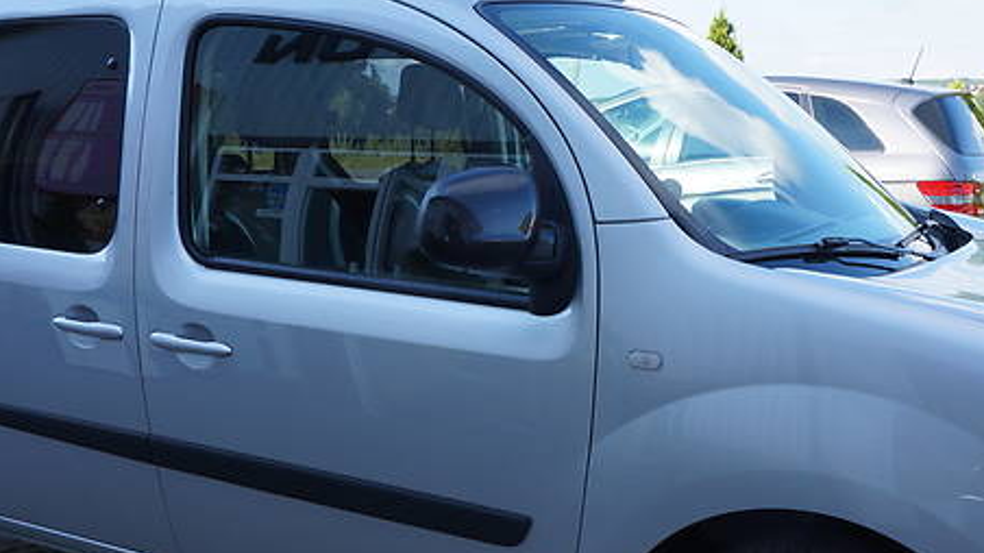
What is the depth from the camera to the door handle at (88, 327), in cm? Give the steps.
Edge pixels: (52, 321), (124, 335)
Actual size across the line of sight: about 17.1 cm
Apparent size = sqrt((124 - 52)^2 + (335 - 321)^2) = 73 px
Focal length: about 1160 px
Distance = focal length * actual size / apparent size = 1160 * 17.1 / 73 = 271.7 cm
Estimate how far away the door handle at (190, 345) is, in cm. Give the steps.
Edge pixels: (148, 339), (232, 353)
Actual size across the line of sight: about 18.9 cm
Apparent size = sqrt((232 - 148)^2 + (353 - 339)^2) = 85 px
Distance = focal length * actual size / apparent size = 1160 * 18.9 / 85 = 257.9 cm
